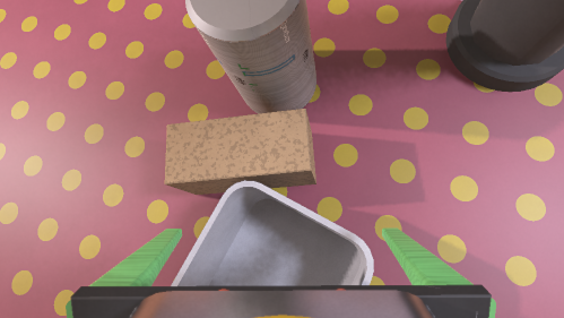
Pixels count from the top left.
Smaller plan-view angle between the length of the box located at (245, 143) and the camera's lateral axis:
4°
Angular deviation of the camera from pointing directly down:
16°
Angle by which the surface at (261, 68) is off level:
90°
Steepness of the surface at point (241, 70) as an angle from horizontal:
90°
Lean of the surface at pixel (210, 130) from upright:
90°
